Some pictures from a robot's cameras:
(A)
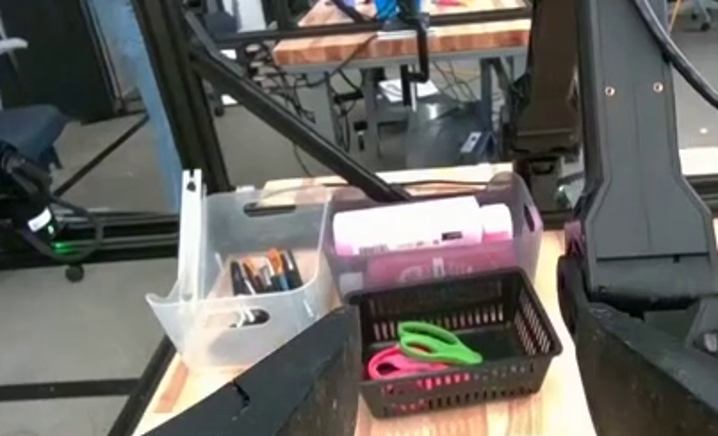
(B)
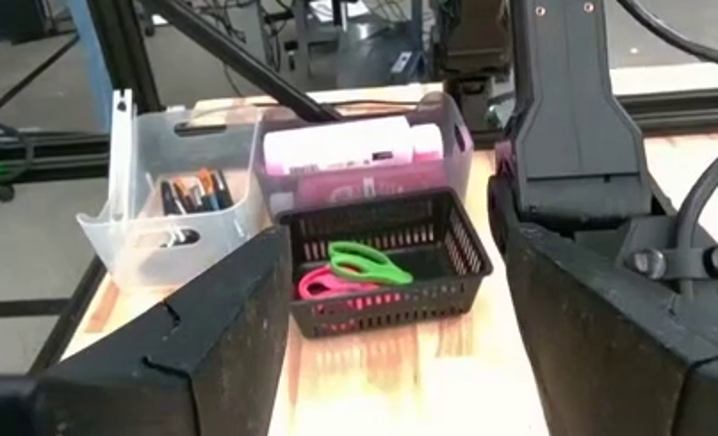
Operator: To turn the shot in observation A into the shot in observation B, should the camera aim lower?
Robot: yes
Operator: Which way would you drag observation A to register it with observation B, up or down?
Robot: up
